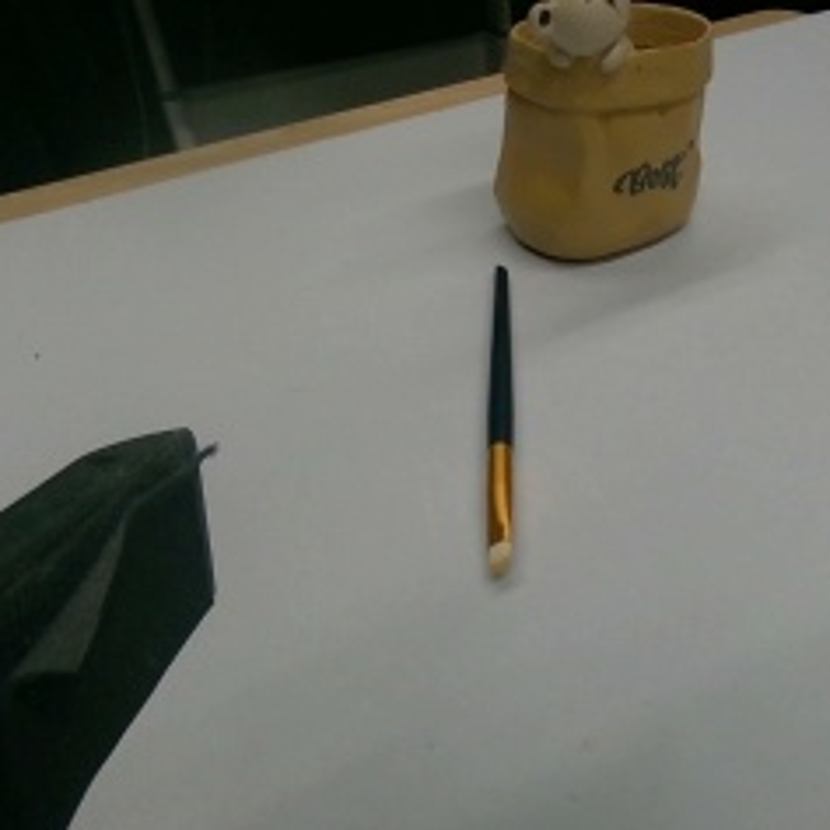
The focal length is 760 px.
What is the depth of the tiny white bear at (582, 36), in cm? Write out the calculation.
Real size ~ 2.7 cm
Edge pixels: (544, 36), (625, 36)
Size in the image = 625 - 544 = 81 px
Depth = focal length * real size / size in the image = 760 * 2.7 / 81 = 25.3 cm
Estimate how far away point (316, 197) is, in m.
0.367
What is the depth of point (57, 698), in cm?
6.1
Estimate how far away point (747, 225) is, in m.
0.324
